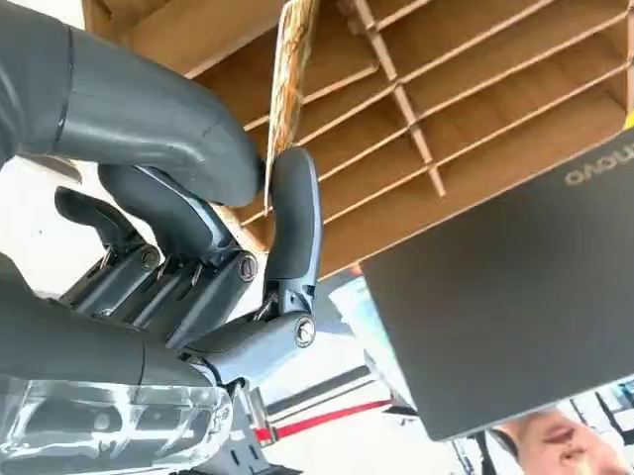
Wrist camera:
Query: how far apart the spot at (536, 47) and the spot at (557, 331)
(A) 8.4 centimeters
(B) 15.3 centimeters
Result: (B)
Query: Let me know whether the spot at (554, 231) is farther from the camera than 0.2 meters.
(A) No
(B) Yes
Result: (B)
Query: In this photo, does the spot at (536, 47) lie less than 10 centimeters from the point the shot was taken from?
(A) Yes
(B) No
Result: (B)
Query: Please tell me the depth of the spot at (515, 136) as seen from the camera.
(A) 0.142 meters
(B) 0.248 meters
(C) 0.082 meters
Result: (B)
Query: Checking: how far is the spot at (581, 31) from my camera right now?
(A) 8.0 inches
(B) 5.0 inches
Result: (A)
